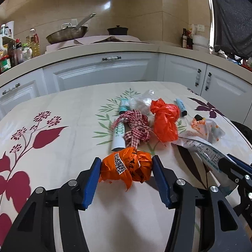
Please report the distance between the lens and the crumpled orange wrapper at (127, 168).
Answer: about 10.2 centimeters
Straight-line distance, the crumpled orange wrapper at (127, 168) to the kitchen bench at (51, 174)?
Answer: about 12.1 centimeters
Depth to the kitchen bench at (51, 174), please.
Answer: about 13.8 centimeters
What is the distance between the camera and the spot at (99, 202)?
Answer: about 11.5 centimeters
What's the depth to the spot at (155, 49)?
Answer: about 74.0 centimeters
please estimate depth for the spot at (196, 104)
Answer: about 31.0 centimeters
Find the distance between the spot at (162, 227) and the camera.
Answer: about 8.8 centimeters
